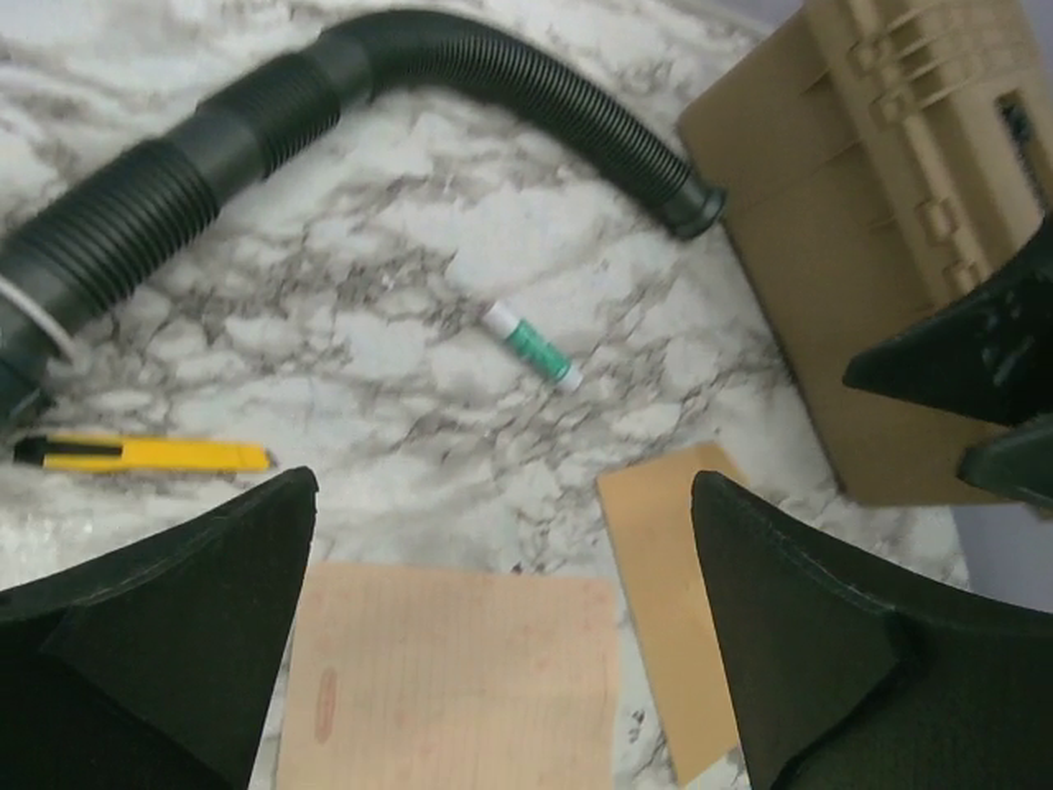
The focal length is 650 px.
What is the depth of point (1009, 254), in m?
0.442
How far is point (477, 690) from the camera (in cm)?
37.4
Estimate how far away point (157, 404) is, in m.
0.314
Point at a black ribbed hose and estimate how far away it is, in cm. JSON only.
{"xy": [78, 259], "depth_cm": 25.8}
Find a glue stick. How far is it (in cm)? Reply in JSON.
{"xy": [502, 321], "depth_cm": 42.1}
